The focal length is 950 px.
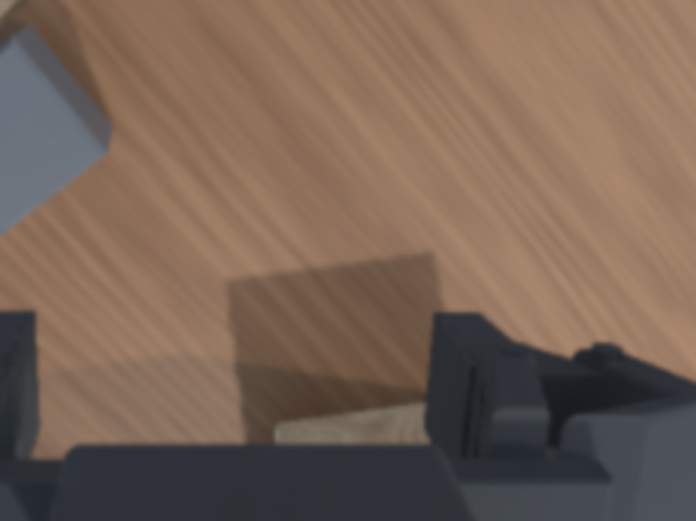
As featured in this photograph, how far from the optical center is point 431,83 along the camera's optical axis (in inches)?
10.21

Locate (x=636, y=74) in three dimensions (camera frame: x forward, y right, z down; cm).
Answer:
(27.0, 7.6, -5.0)

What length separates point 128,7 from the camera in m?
0.237

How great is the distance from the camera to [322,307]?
0.901 ft

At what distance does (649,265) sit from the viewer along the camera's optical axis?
28.9cm

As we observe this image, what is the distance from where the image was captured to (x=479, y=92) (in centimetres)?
26.3

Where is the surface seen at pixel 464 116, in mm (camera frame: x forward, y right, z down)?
(264, 31, -39)

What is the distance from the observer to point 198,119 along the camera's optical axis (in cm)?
25.0

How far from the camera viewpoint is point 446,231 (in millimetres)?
274

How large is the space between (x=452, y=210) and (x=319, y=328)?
5.0 cm

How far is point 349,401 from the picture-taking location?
0.286 metres
